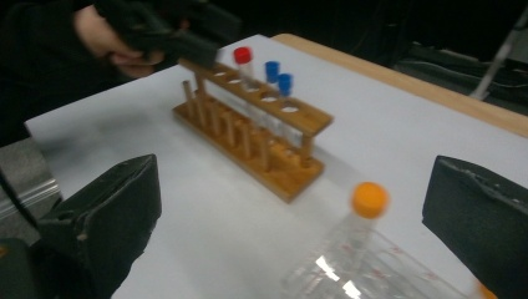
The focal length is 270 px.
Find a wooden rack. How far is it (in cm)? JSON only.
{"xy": [280, 165], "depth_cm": 32.8}
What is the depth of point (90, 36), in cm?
27.2
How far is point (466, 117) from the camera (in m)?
0.411
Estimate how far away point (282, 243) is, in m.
0.269
